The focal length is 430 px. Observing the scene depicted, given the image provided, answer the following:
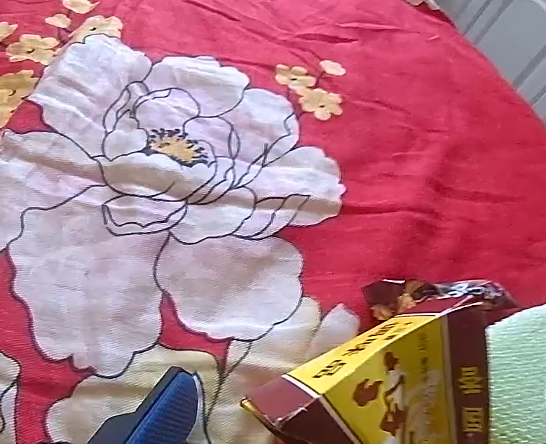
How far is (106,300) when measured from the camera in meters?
0.13

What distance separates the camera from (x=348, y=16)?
1.077ft

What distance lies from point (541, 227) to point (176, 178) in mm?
227

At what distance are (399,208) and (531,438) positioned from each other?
124mm

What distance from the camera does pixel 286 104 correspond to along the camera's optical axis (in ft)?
0.74

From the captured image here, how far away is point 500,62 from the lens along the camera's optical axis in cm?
94.0

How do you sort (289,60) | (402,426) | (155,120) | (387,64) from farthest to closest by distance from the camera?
(387,64) → (289,60) → (155,120) → (402,426)

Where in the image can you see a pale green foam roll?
[540,394]

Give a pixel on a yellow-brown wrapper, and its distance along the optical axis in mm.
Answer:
[387,391], 85 mm

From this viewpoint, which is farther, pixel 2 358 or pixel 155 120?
pixel 155 120

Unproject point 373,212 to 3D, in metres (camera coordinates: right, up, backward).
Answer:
(0.046, 0.005, -0.197)

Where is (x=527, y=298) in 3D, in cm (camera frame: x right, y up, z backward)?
(13.7, -4.1, -20.2)

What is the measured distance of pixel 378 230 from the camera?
0.19 meters

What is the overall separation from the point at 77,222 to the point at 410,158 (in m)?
0.18

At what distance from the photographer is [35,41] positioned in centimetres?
19.0

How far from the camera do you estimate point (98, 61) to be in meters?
0.19

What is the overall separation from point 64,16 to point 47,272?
16.2 centimetres

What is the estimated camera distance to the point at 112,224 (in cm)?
15.0

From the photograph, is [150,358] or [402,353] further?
[150,358]
